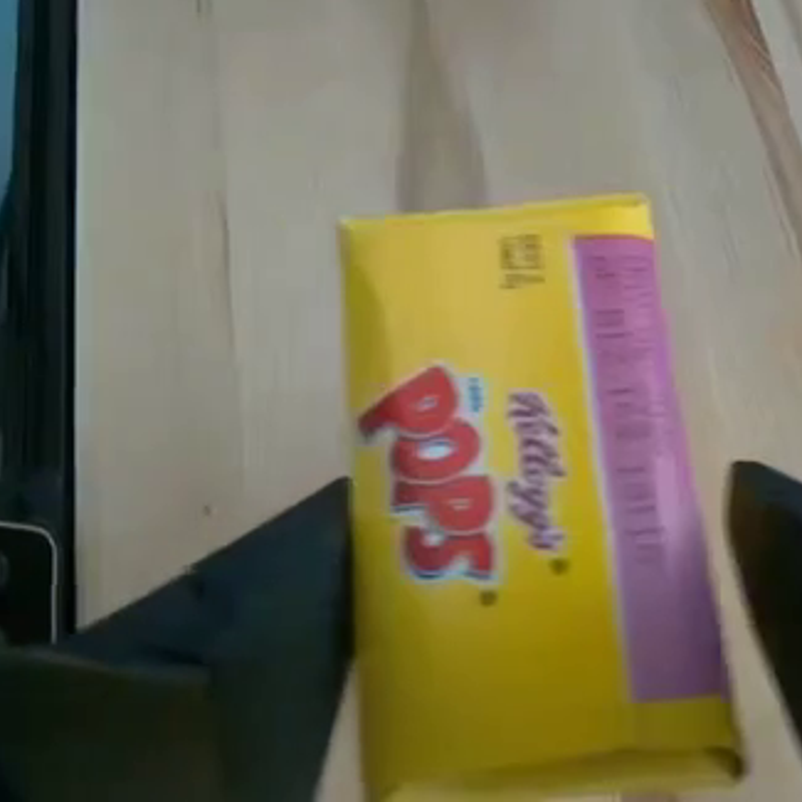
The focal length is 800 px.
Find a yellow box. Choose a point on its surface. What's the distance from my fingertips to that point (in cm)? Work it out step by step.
Where the fingertips would meet: pixel (553, 496), depth ~ 10.9 cm
Yellow box: pixel (539, 637), depth ~ 8.1 cm
Forward = object depth - fingertip depth = 8.1 - 10.9 = -2.8 cm
Right of the fingertips ~ -0.4 cm
Down from the fingertips ~ 1.0 cm
Straight-line distance = sqrt(forward**2 + right**2 + down**2) = sqrt((-2.8)**2 + (-0.4)**2 + 1.0**2) = 3.0 cm
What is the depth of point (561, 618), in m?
0.081
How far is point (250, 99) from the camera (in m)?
0.269
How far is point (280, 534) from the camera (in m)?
0.083
